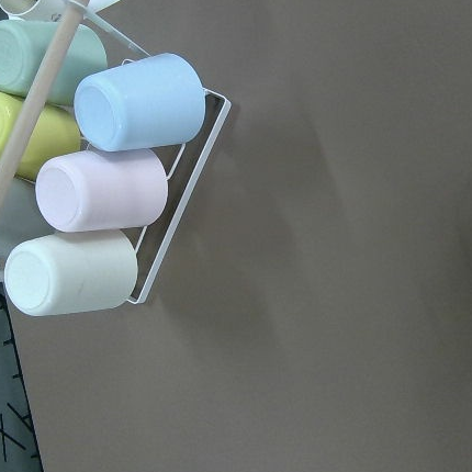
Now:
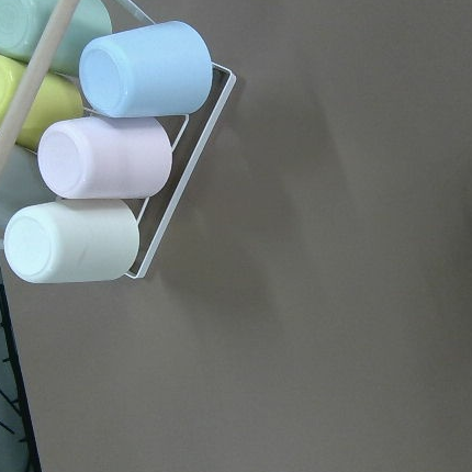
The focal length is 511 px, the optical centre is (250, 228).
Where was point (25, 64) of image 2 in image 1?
[22, 99]
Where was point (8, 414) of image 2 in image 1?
[19, 430]
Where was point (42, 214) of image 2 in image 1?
[40, 248]
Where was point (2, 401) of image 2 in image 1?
[13, 417]
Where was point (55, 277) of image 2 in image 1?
[55, 309]
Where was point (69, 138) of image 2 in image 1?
[65, 174]
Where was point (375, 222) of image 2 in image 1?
[371, 245]
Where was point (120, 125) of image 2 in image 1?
[114, 159]
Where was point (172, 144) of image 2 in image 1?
[168, 172]
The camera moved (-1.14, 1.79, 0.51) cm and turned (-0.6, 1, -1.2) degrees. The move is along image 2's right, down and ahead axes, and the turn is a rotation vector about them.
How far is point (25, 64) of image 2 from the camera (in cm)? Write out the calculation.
In image 1: (22, 99)
Lens distortion: small
Corrected for the turn = (22, 99) rotated by (0.6, -1, 1.2) degrees = (13, 87)
Shift in y = 87 - 64 = 23 px
Pixels from centre = 87 - 228 = -141 px
Depth = (focal length * move down - pixels from centre * move ahead) / shift = (511 * 1.79 - (-141) * 0.51) / 23 = (914.69 - (-71.91)) / 23 = 986.6 / 23 = 42.9 cm
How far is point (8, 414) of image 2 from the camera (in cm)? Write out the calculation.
In image 1: (19, 430)
Lens distortion: small
Corrected for the turn = (19, 430) rotated by (0.6, -1, 1.2) degrees = (5, 420)
Shift in y = 420 - 414 = 6 px, too small to triangulate
Estimated depth: about 143.0 cm
